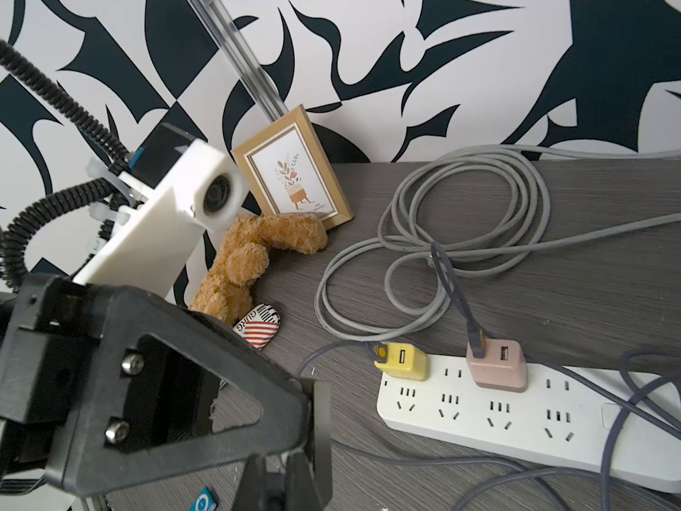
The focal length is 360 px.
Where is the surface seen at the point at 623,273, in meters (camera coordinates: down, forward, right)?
(0.017, 0.405, 0.267)

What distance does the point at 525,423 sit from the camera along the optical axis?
0.337 meters

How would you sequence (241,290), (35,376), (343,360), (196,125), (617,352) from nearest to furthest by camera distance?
(35,376) → (617,352) → (343,360) → (241,290) → (196,125)

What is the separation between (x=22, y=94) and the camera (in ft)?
1.429

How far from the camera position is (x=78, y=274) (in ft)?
0.451

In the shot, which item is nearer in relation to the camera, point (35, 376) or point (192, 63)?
point (35, 376)

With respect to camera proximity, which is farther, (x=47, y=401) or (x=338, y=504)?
(x=338, y=504)

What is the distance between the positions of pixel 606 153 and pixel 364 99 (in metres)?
0.332

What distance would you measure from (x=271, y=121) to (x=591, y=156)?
1.728ft

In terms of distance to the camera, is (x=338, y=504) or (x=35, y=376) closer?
(x=35, y=376)

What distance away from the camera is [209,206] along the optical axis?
6.36 inches

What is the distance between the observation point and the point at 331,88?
640mm

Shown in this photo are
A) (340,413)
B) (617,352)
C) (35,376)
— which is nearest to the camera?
(35,376)

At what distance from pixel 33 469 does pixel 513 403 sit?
35.5cm

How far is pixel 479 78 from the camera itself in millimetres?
513

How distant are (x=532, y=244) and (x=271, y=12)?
49.0cm

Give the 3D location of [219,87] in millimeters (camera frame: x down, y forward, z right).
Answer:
(-292, 655, -230)

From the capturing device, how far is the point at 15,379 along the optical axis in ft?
0.327

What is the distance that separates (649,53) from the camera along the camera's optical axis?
417 millimetres

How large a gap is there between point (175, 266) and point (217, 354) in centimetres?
7.7

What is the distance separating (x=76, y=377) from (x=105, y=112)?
21.61 inches

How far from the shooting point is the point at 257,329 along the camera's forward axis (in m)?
0.554

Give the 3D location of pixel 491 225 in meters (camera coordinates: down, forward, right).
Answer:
(-0.035, 0.502, 0.185)
